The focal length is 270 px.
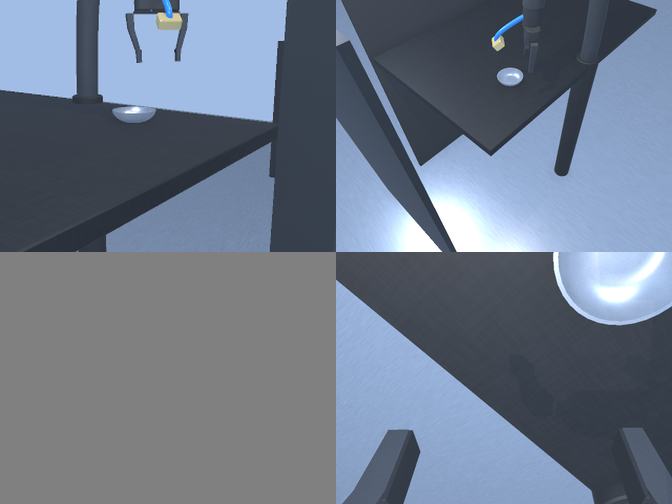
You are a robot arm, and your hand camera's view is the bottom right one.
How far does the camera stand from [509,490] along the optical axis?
6.121ft

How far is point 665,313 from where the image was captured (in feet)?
0.68

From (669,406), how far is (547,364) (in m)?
0.14

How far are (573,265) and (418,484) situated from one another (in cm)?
198.5

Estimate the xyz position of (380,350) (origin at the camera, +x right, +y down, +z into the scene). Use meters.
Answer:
(-0.560, -0.126, 1.251)

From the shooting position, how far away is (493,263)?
0.20 m

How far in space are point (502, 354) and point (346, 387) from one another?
1.40m

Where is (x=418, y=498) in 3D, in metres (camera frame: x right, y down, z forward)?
(-0.622, 0.879, 1.989)

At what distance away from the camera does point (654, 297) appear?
0.612 ft

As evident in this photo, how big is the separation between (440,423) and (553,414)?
1311 mm

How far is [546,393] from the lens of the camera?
0.26m

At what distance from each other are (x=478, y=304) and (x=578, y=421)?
0.525 ft

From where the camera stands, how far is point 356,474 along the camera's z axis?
184.4 centimetres

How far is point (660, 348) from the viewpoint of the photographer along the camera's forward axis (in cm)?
22.7

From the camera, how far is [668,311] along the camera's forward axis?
0.679 ft

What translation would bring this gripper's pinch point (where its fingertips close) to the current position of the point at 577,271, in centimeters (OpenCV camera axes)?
(4.7, -10.2, 7.4)

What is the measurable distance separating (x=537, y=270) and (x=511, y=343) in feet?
0.21

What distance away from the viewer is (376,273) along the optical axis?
0.21 m

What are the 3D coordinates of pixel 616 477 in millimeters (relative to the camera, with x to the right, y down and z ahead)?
(145, 128, 338)
